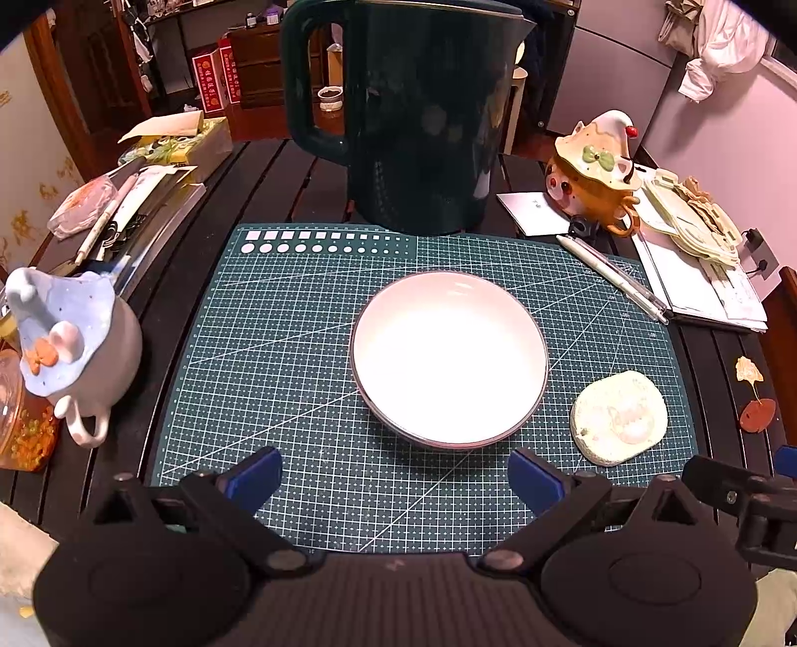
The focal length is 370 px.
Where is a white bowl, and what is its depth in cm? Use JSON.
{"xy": [447, 355], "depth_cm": 21.0}
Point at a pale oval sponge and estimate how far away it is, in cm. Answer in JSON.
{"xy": [619, 416], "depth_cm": 23.5}
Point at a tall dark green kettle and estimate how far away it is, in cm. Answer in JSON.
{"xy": [412, 114], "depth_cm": 23.7}
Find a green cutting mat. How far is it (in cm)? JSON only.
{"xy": [279, 322], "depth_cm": 28.1}
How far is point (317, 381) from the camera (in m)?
0.259
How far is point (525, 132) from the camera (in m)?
1.355
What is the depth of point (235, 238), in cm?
32.6
